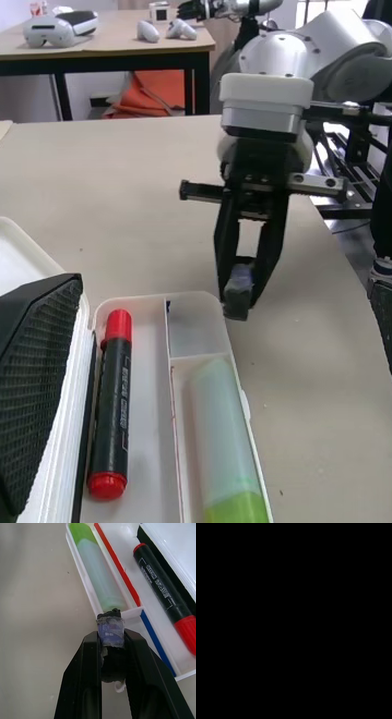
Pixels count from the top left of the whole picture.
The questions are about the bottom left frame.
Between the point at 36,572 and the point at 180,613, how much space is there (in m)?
0.146

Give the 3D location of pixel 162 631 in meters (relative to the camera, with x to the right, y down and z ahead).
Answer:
(0.057, 0.009, 0.142)

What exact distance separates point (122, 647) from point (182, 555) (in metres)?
0.123

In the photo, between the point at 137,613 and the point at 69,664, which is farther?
the point at 137,613

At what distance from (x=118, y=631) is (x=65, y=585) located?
97mm

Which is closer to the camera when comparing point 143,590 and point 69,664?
point 69,664

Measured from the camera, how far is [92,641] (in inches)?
3.00

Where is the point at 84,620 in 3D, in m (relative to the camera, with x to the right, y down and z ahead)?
(-0.012, 0.000, 0.145)

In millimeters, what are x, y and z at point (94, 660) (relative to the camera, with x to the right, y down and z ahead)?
(-1, 16, 66)

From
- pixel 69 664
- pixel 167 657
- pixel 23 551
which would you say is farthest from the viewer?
pixel 23 551

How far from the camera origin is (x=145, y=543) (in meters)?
0.172

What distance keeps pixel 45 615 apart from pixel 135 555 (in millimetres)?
109

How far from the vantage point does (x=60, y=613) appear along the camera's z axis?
0.149 meters

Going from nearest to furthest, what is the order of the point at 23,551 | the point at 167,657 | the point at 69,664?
the point at 69,664 < the point at 167,657 < the point at 23,551

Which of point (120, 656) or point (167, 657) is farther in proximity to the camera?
point (167, 657)

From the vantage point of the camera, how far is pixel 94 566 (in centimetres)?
14.3

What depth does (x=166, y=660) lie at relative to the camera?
0.130 m

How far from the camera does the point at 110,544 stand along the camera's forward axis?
18.1 cm

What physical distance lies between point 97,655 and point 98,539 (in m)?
0.151

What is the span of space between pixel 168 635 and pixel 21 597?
14.1cm

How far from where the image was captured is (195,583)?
14.3 cm

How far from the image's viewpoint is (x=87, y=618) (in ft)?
0.479

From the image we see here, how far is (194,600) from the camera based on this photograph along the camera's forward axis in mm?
134
